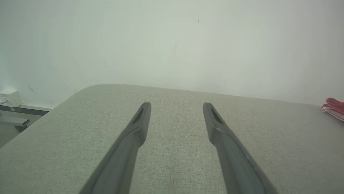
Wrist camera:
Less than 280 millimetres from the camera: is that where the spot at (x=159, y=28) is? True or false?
False

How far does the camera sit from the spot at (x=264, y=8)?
509 millimetres

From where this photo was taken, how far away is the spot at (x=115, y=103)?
365 millimetres

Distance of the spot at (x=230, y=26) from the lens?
545 millimetres

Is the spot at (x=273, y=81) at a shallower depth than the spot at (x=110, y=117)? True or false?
False

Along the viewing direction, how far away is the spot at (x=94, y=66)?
637 millimetres

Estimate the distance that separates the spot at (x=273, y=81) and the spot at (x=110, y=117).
756 millimetres

